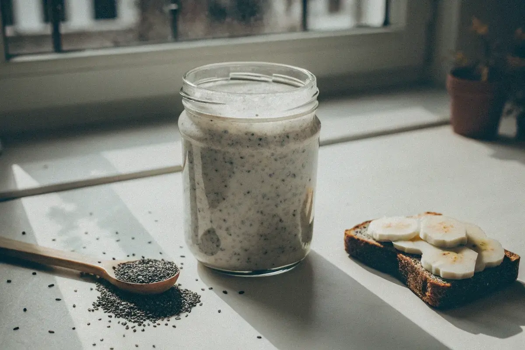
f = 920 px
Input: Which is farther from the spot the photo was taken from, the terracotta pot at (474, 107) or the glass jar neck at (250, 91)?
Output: terracotta pot
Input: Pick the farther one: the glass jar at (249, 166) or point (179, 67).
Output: point (179, 67)
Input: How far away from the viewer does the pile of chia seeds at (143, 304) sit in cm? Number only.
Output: 53.7
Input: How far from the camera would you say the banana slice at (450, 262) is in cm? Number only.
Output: 53.1
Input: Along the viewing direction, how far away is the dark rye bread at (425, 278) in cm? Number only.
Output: 53.4
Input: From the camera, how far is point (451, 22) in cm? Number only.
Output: 97.3
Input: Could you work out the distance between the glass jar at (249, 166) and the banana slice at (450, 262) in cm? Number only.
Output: 12.9
